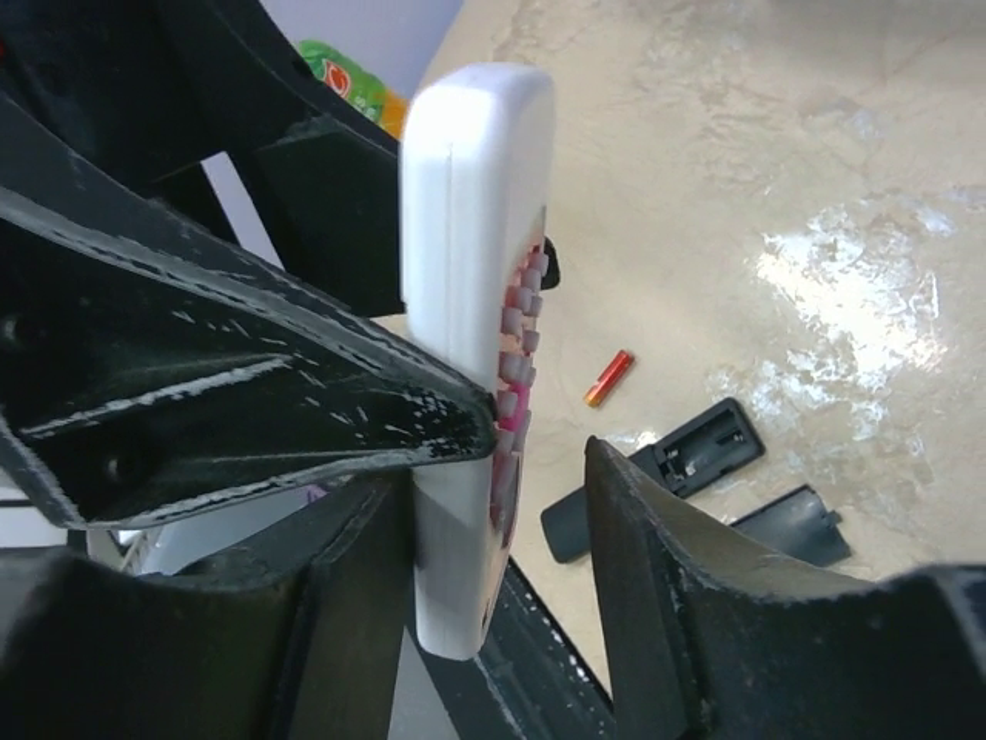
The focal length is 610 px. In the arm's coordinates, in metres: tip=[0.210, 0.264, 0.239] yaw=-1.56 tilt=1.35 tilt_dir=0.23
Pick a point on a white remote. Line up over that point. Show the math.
White remote: at (478, 142)
Going straight down, the gripper lands at: (499, 452)
Error right in the picture ≈ 0.054 m, ignoring height (the point only appears left of the landing spot because of the viewpoint)
Error up in the picture ≈ 0.022 m
Picture right, in the arm's axes = (cos(yaw), sin(yaw)) = (cos(-1.56), sin(-1.56)) = (0.011, -1.000)
Picture up, in the arm's axes = (-sin(yaw), cos(yaw)) = (1.000, 0.011)
Move = error right * picture right + error up * picture up = 0.054 * (0.011, -1.000) + 0.022 * (1.000, 0.011) = (0.023, -0.054) m
Target = tip + move = (0.210, 0.264) + (0.023, -0.054) = (0.233, 0.210) m
Length of the move = sqrt(0.023^2 + (-0.054)^2) = 0.059 m
Lined up to begin with (within 0.02 m)? 0.059 >= 0.02, so no
